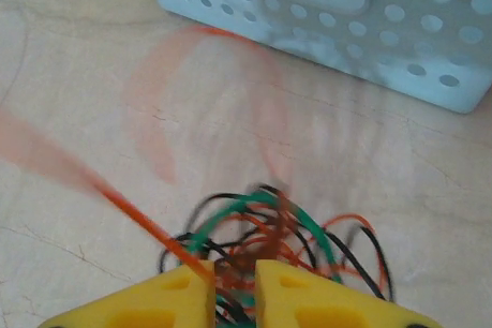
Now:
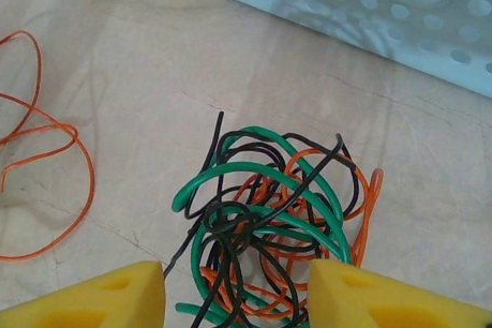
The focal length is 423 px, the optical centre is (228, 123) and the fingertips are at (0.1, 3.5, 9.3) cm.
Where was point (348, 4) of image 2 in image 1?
[281, 14]
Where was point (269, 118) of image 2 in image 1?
[212, 126]
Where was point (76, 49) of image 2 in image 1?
[21, 67]
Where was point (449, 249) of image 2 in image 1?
[382, 240]
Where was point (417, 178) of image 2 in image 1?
[351, 176]
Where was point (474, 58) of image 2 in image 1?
[396, 60]
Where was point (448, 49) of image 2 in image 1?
[373, 54]
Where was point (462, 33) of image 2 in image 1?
[383, 38]
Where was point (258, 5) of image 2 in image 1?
[199, 18]
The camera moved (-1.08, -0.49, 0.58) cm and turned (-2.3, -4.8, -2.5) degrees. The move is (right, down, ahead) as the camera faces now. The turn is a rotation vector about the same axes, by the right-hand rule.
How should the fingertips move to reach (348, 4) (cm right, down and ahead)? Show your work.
Match in image 1: (281, 14)
Lens distortion: small, but the parallax is too slight for a reliable depth
Estimated depth ≈ 19.7 cm
Right of the camera = (x - centre x) * depth / focal length = (348 - 228) * 19.7 / 423 = 5.6 cm
Down from the camera = (y - centre y) * depth / focal length = (4 - 123) * 19.7 / 423 = -5.5 cm
Offset = (right, down, depth) - fingertips = (5.6, -5.5, 19.7) - (0.1, 3.5, 9.3) = (5.5, -9.0, 10.4) cm
Between the fingers? no
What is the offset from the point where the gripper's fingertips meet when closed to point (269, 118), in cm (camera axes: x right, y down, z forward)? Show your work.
Match in image 1: (212, 126)
Lens distortion: small
Corrected for the turn = (212, 126) rotated by (2.3, 4.8, 2.5) degrees = (248, 109)
Shift in x = 248 - 269 = -21 px
Pixels from centre = 248 - 228 = 20 px
Depth = (focal length * move right - pixels from centre * move ahead) / shift = (423 * (-1.08) - 20 * 0.58) / (-21) = (-456.84 - 11.6) / (-21) = -468.44 / (-21) = 22.3 cm
Right of the camera = (x - centre x) * depth / focal length = (269 - 228) * 22.3 / 423 = 2.2 cm
Down from the camera = (y - centre y) * depth / focal length = (118 - 123) * 22.3 / 423 = -0.3 cm
Offset = (right, down, depth) - fingertips = (2.2, -0.3, 22.3) - (0.1, 3.5, 9.3) = (2.1, -3.8, 13.0) cm
Between the fingers? no
